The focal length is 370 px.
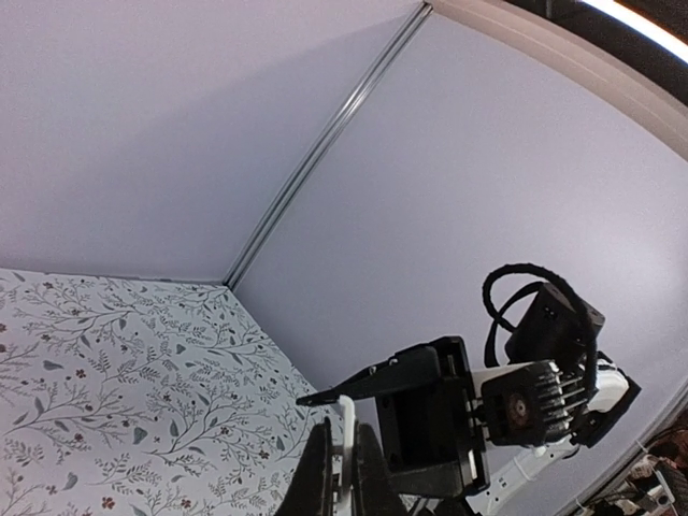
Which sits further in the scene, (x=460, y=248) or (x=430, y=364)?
(x=460, y=248)

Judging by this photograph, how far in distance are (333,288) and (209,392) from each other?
0.394 meters

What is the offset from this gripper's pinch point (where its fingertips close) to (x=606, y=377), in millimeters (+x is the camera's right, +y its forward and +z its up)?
(323, 255, -100)

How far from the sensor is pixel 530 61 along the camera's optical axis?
0.705 meters

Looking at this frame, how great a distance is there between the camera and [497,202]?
72.4 centimetres

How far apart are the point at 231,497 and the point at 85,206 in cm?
52.8

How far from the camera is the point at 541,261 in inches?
26.48

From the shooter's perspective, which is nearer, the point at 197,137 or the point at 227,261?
the point at 197,137

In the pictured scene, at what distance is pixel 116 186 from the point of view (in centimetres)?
56.4

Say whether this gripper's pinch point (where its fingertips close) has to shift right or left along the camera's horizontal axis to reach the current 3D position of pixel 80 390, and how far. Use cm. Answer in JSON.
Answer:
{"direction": "left", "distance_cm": 36.1}

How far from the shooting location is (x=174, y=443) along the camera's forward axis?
0.439 meters

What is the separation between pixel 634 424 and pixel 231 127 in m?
1.040

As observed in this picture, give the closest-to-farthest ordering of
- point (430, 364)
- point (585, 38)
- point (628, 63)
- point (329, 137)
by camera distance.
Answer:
point (430, 364) → point (329, 137) → point (628, 63) → point (585, 38)

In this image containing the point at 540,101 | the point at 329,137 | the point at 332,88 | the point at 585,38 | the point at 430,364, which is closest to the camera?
the point at 430,364

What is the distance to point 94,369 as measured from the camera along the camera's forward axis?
0.445 metres

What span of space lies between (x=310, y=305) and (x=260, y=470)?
1.481 feet

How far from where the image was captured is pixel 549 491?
59.5cm

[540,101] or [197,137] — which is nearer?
[197,137]

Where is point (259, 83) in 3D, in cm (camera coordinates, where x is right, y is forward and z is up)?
(-16.0, 65.8, 33.3)

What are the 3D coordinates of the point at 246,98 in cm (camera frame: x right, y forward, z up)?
(-18.5, 66.3, 30.4)

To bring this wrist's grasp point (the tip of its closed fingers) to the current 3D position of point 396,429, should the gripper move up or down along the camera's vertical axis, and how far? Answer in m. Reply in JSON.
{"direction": "down", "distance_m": 0.060}

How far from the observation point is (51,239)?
508 millimetres

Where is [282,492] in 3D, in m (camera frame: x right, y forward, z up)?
(-0.090, 0.478, -0.369)

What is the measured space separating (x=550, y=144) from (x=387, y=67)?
0.451 meters

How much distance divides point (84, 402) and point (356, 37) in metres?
0.883

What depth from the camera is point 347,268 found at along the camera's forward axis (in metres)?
0.859

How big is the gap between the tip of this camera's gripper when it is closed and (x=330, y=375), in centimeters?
79.6
